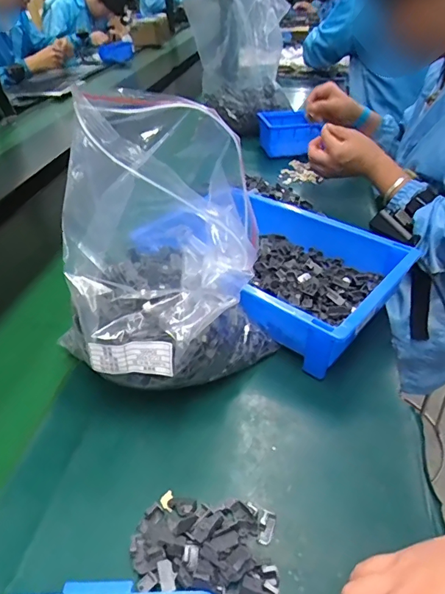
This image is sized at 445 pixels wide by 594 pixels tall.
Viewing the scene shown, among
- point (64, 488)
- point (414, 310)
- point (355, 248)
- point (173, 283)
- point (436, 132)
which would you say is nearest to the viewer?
point (64, 488)

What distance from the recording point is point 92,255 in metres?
0.368

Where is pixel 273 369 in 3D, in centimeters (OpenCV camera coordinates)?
(5.5, 7.9, 48.5)

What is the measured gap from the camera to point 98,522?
0.350 m

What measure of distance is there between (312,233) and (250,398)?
0.918 feet

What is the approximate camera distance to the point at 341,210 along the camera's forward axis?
797 millimetres

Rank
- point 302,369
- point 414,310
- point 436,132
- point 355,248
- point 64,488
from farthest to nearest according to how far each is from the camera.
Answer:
point 414,310, point 436,132, point 355,248, point 302,369, point 64,488

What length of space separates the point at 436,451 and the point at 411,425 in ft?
3.319

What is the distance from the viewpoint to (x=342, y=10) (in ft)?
3.669

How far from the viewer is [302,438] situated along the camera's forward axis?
420 millimetres

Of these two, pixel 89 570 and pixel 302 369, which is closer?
pixel 89 570

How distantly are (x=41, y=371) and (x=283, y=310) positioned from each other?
0.268 meters

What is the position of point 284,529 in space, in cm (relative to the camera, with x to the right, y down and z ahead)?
(4.8, 18.0, 34.7)

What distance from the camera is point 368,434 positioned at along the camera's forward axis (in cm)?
43.1

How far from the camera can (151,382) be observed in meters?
0.400

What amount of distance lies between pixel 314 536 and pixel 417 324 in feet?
1.722

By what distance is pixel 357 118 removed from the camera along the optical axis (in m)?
0.883

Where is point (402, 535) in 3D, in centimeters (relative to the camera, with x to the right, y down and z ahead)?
(13.8, 18.2, 34.3)

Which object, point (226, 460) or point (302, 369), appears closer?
point (226, 460)

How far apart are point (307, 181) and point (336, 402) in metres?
0.579

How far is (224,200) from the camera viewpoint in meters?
0.435

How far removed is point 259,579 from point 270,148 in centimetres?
85.1

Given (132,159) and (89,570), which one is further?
(132,159)
